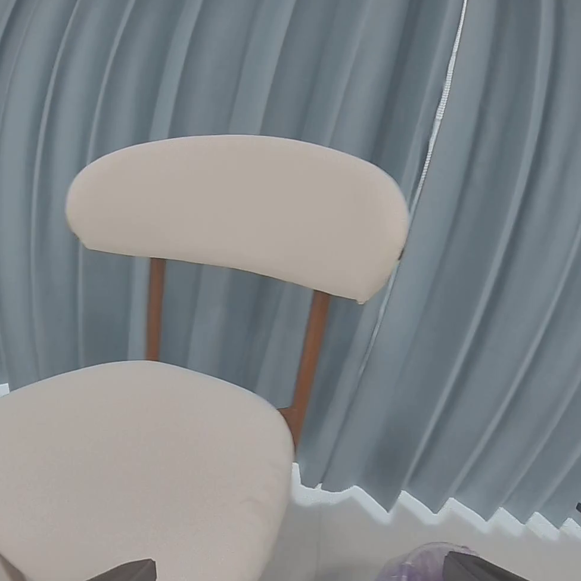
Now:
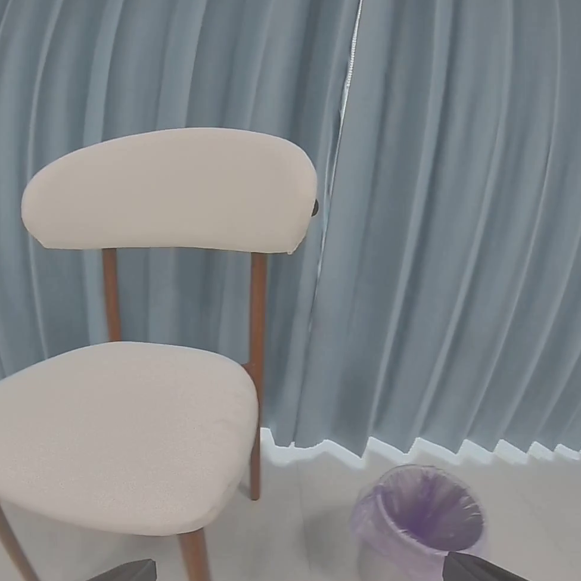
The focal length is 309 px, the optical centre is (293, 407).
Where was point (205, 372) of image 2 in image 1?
[241, 420]
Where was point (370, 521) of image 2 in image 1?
out of view
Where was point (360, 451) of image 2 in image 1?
[389, 505]
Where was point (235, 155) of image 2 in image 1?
[314, 174]
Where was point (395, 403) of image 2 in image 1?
[435, 461]
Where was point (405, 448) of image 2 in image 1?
[436, 508]
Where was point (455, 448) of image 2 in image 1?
[487, 515]
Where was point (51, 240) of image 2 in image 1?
[96, 241]
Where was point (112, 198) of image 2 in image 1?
[166, 202]
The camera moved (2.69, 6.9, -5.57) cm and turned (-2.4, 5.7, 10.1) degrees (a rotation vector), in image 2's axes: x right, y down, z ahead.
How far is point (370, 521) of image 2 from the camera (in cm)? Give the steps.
Match in image 1: out of view, so can't triangulate
Depth: about 52.6 cm
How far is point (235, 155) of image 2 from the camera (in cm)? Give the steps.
Match in image 1: (314, 174)
Lens distortion: too large to triangulate
Depth: about 35.3 cm
